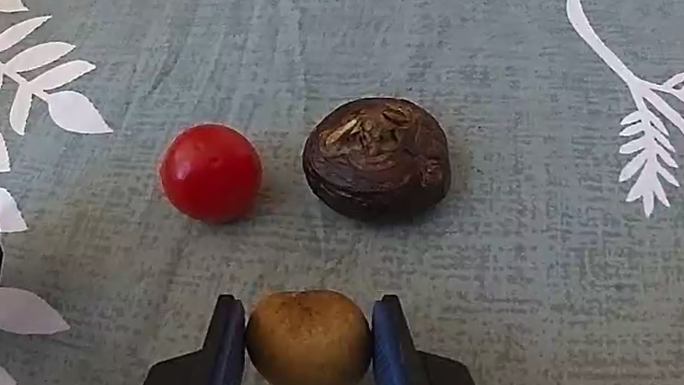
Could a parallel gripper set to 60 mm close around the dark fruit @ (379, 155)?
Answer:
yes
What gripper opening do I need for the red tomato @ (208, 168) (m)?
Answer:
I'd estimate 0.029 m.
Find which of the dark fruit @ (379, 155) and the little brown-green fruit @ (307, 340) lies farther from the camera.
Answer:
The dark fruit is further away.
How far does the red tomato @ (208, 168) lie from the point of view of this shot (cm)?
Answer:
Depth: 15.9 cm.
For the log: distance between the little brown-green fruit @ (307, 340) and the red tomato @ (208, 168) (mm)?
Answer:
About 66 mm.
